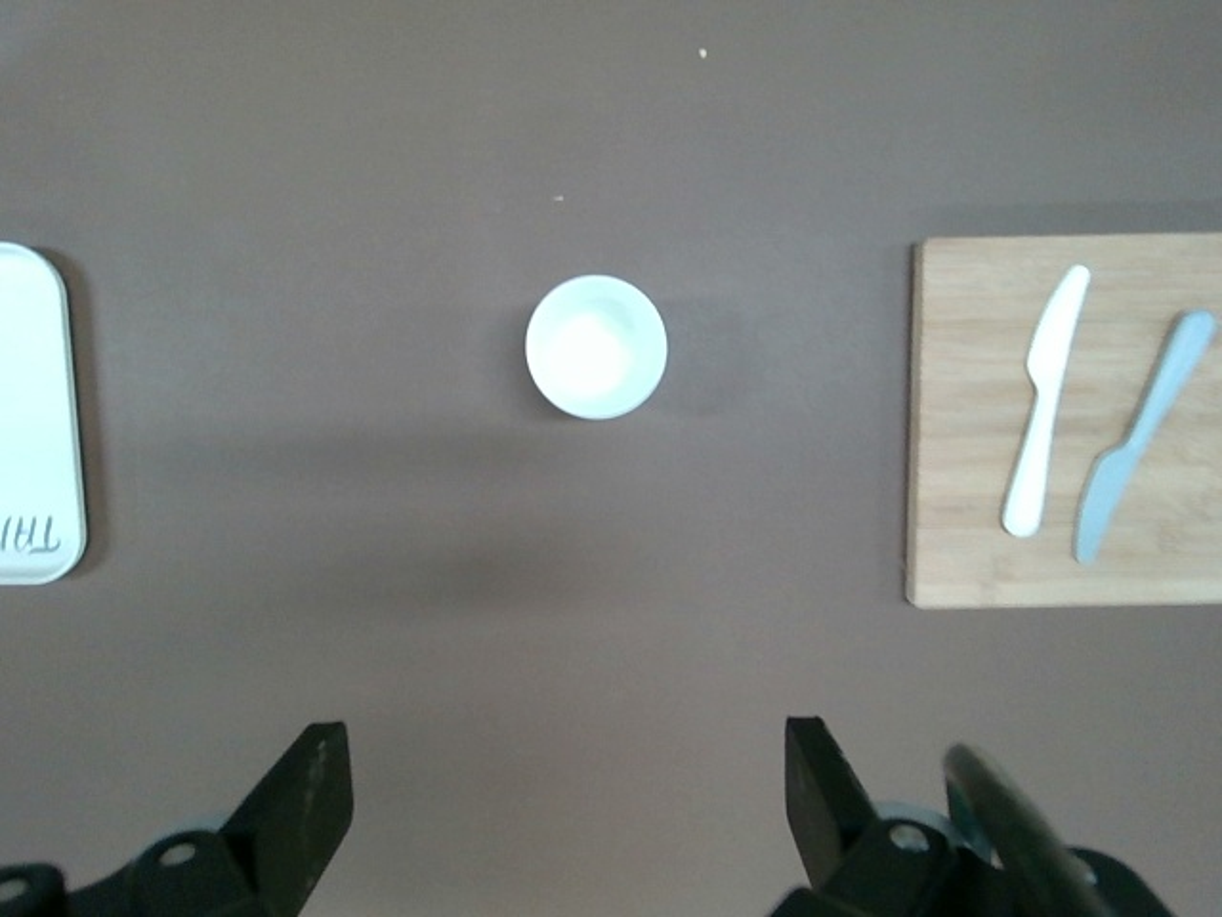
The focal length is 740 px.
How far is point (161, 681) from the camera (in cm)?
50.6
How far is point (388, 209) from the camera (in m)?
0.470
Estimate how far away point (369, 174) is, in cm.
46.7
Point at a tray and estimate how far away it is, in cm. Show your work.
Location: (33, 411)
Edge pixels: (43, 258), (43, 583)
Apparent size = 583 - 258 = 325 px
Actual size ~ 21.4 cm
Depth = focal length * actual size / apparent size = 740 * 21.4 / 325 = 48.7 cm
